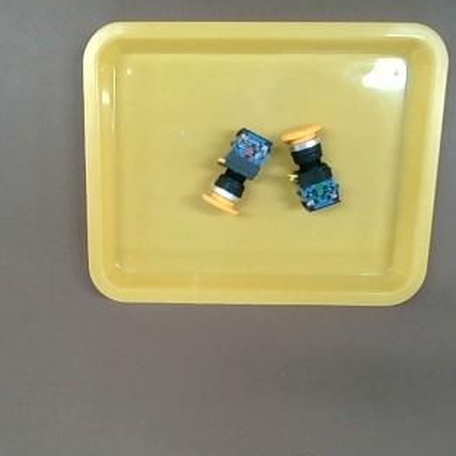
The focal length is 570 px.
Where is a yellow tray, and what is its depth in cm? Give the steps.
Position in the image: (169, 88)
Edge pixels: (87, 161), (436, 164)
Span in the image = √((436 − 87)² + (164 − 161)²) = 349 px
True span ≈ 33.2 cm
Distance = focal length × true span ÷ span in the image = 570 × 33.2 ÷ 349 = 54.2 cm
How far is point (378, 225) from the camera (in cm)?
57.0
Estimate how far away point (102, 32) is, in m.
0.514
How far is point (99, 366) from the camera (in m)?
0.615
